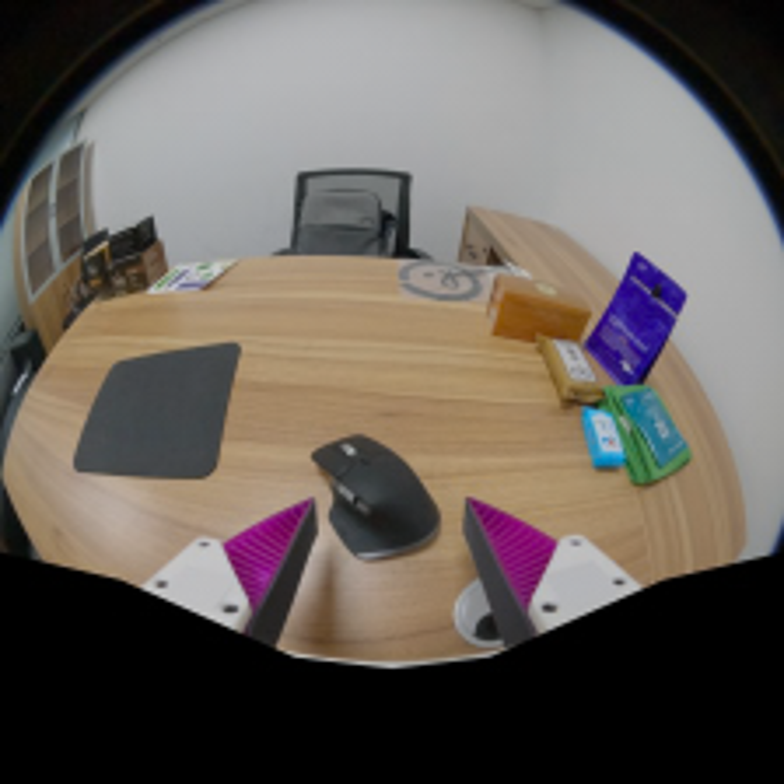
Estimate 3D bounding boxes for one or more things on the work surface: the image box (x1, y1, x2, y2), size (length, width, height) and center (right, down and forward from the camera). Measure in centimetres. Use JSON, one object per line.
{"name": "black computer mouse", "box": [312, 434, 441, 560], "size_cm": [11.0, 7.0, 4.7], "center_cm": [-1.8, 8.3, 23.4]}

